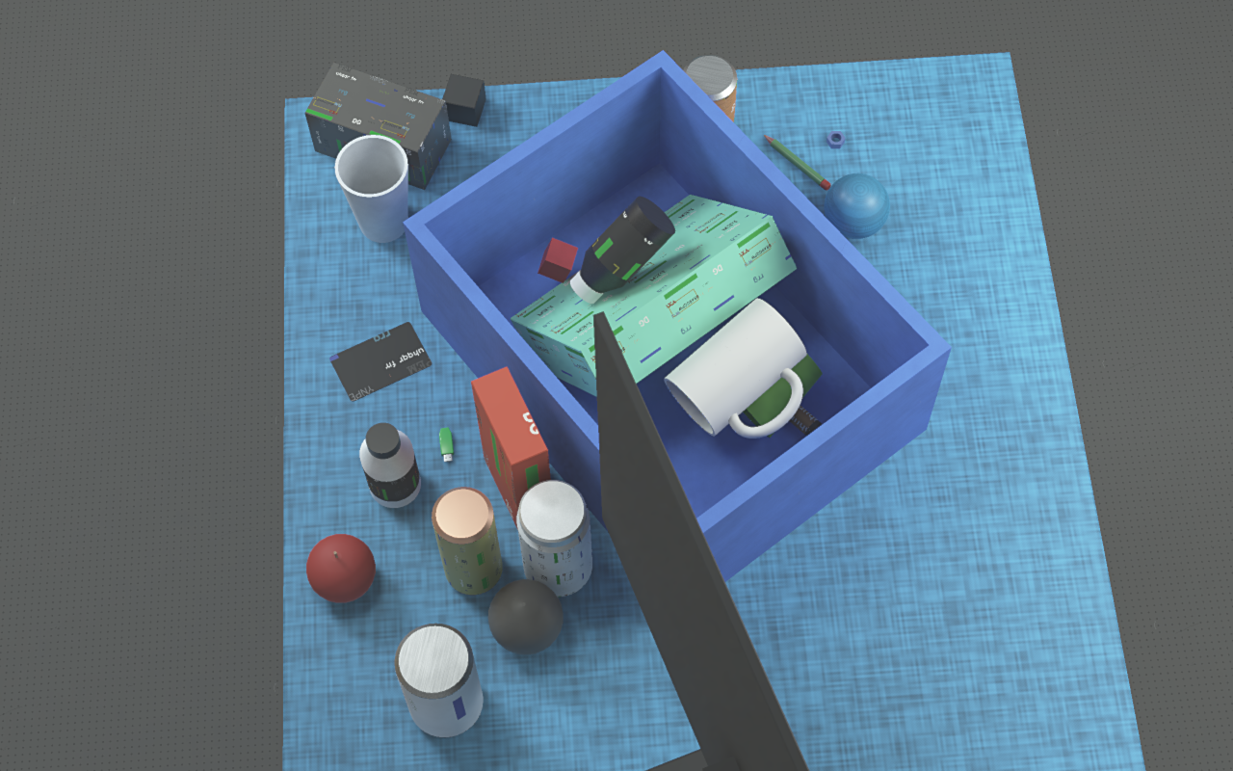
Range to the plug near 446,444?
around 6.2 feet
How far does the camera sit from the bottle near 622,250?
around 5.9 feet
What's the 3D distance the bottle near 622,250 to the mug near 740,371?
around 0.5 feet
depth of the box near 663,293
around 5.9 feet
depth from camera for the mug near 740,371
around 5.8 feet
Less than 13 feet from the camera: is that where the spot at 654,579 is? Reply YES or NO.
YES
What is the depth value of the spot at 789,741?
around 4.1 feet
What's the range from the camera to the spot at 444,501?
around 5.7 feet
